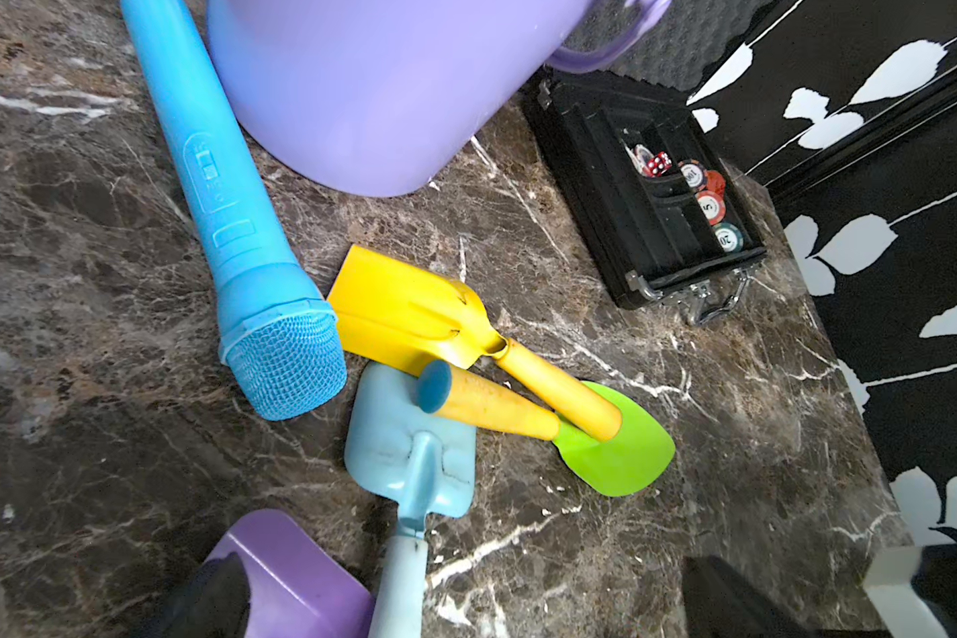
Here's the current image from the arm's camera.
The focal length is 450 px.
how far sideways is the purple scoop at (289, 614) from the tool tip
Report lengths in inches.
Left by 2.6 inches.
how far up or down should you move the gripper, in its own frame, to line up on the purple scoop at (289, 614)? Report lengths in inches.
Down by 3.3 inches.
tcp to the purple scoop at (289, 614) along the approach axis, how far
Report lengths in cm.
4.5 centimeters.
